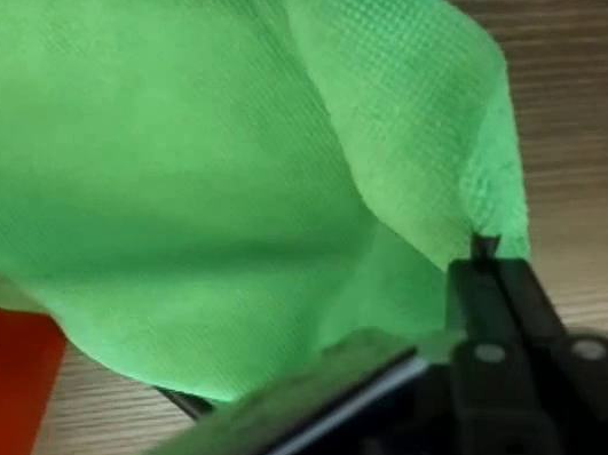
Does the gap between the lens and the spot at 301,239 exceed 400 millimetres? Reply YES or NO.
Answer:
NO
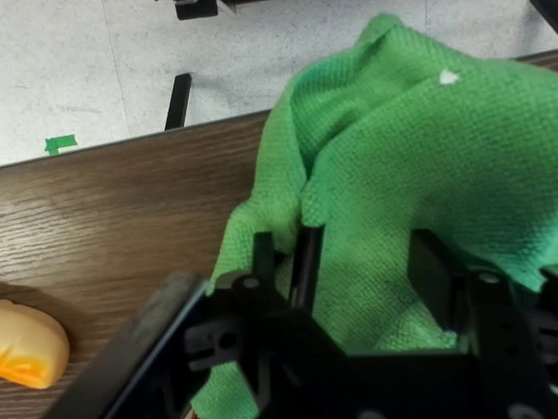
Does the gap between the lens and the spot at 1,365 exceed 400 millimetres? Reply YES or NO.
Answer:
NO
